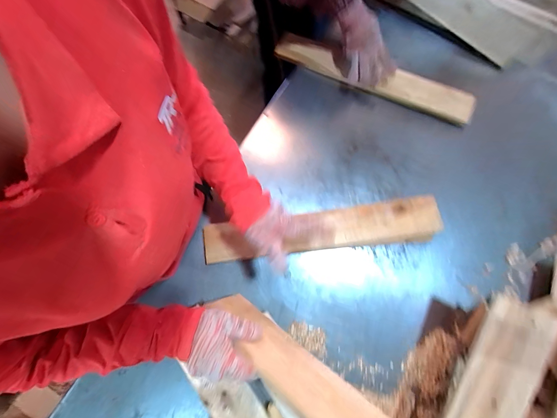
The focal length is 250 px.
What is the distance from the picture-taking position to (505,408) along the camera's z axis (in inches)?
14.23

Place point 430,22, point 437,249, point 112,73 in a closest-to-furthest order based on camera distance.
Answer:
point 112,73, point 437,249, point 430,22

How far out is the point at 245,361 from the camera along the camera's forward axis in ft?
1.063

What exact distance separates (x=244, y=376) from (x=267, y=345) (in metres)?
0.050

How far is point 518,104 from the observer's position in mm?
574

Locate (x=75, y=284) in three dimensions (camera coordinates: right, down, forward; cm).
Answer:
(-16.1, 6.0, 20.1)

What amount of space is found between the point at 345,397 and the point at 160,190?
32.1cm

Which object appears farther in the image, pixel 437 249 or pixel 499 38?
pixel 499 38

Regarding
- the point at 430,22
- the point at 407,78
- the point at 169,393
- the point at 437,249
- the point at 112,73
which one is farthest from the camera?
the point at 430,22

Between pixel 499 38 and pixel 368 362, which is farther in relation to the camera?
pixel 499 38

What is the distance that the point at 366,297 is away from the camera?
0.532 meters

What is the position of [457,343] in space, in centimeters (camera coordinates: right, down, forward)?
(35.5, 26.6, 50.2)

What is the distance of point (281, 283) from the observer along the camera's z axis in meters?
0.543

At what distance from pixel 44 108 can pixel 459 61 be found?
88.2 centimetres

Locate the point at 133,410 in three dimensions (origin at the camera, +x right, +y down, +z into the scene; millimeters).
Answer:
(-277, 383, 482)

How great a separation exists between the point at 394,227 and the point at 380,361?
0.881ft

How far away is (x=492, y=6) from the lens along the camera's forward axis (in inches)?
24.66

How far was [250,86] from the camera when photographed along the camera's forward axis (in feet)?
4.806

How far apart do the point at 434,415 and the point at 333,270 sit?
1.048 feet

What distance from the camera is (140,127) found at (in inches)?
8.37

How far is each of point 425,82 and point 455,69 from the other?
0.162 metres

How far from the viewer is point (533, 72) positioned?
0.609 meters
